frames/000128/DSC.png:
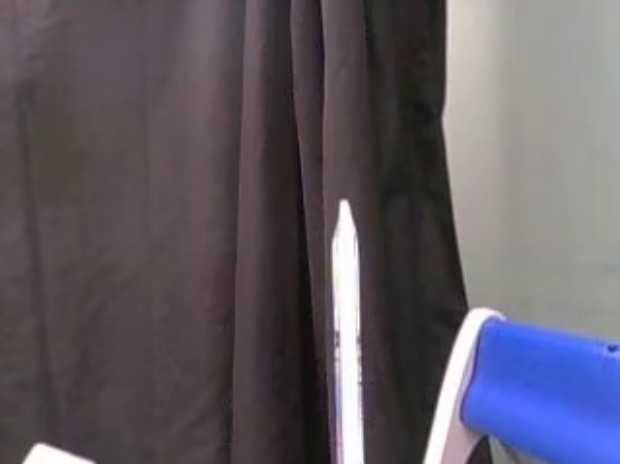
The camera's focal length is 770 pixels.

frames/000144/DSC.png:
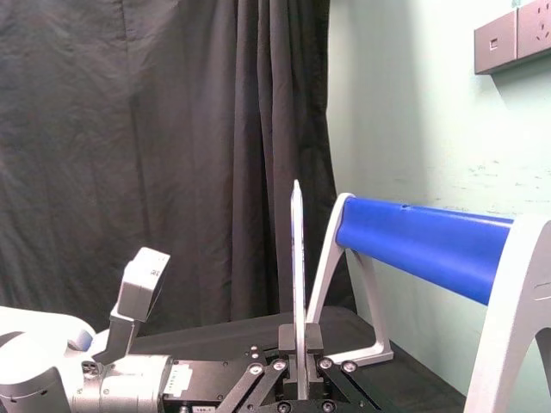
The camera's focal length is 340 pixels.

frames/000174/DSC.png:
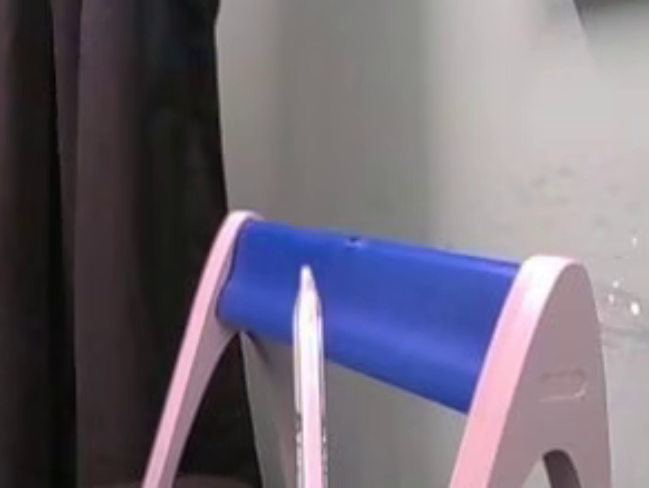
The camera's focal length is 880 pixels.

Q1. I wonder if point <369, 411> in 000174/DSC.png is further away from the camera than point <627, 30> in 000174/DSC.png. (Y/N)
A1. Y

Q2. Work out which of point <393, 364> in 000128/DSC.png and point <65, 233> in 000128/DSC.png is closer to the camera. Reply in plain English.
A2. Point <393, 364> in 000128/DSC.png.

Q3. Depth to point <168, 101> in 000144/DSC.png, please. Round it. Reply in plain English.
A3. The camera is 114 cm from point <168, 101> in 000144/DSC.png.

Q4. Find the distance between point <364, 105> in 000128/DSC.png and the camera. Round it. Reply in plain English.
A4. The depth is 93 cm.

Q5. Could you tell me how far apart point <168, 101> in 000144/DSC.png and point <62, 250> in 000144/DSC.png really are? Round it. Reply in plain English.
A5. Just about 66 cm.

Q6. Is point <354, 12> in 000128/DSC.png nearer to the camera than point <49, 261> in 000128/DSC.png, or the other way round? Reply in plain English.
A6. Point <354, 12> in 000128/DSC.png is closest.

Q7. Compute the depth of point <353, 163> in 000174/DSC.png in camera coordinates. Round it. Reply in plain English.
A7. About 116 cm from the camera.

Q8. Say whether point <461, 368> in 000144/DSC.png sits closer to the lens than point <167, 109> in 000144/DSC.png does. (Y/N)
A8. Y

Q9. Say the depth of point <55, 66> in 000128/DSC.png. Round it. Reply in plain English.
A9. About 121 cm.

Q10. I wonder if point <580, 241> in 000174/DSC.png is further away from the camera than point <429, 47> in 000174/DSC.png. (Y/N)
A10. N

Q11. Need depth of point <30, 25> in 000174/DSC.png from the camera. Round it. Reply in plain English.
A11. 105 cm or so.

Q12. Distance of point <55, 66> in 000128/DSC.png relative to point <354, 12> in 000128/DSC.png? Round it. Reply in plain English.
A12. Roughly 53 cm in a straight line.

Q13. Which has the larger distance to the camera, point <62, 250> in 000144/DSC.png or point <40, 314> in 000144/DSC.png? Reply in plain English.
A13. Point <62, 250> in 000144/DSC.png is the farther one.

